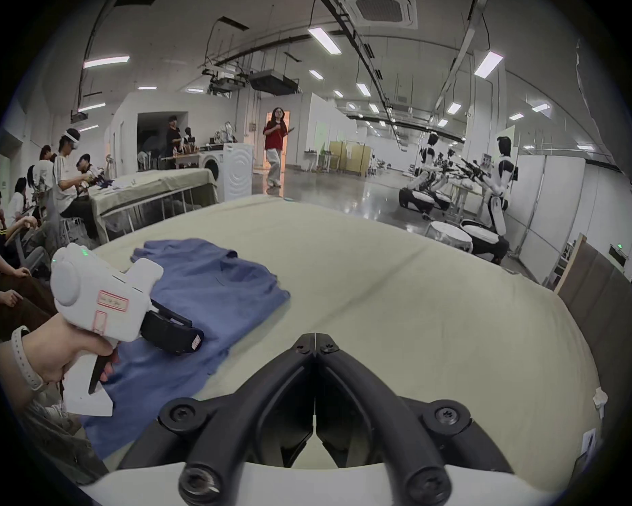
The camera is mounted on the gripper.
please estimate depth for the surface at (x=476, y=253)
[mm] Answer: Roughly 1762 millimetres.
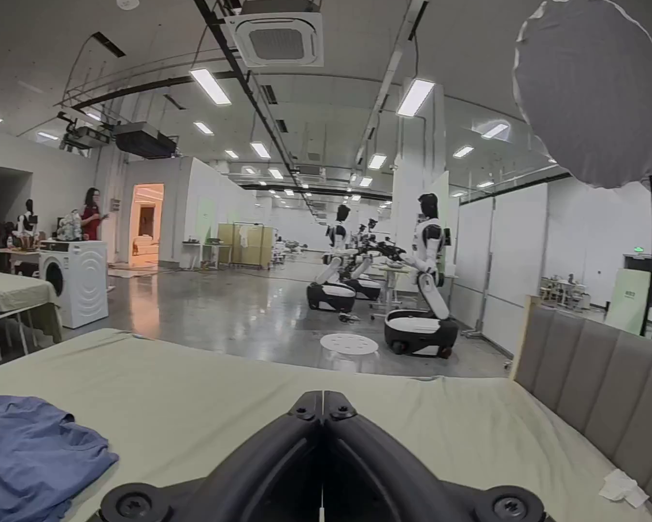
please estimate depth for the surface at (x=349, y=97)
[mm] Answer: Roughly 6298 millimetres.
